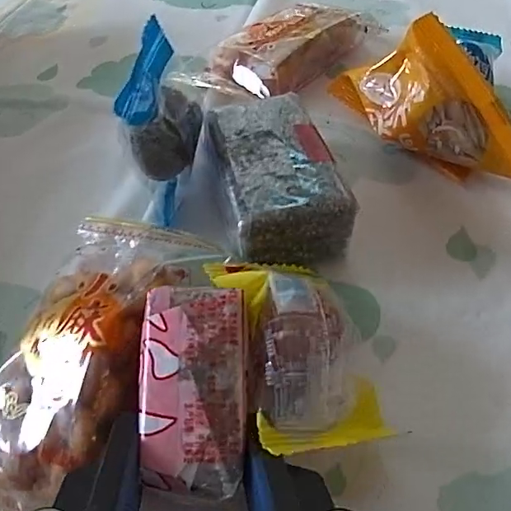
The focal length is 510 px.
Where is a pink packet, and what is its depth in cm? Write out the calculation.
Pixel: (196, 381)
Edge pixels: (192, 288), (192, 499)
Size in the image = 499 - 288 = 211 px
True size ~ 4.7 cm
Depth = focal length * true size / size in the image = 510 * 4.7 / 211 = 11.4 cm
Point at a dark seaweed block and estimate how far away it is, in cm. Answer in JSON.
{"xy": [274, 183], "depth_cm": 14.5}
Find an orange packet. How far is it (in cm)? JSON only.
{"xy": [435, 113], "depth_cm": 15.0}
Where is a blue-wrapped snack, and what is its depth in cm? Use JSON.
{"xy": [159, 117], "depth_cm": 13.6}
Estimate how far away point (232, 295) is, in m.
0.116
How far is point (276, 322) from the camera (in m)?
0.116
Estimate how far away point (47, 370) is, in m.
0.125
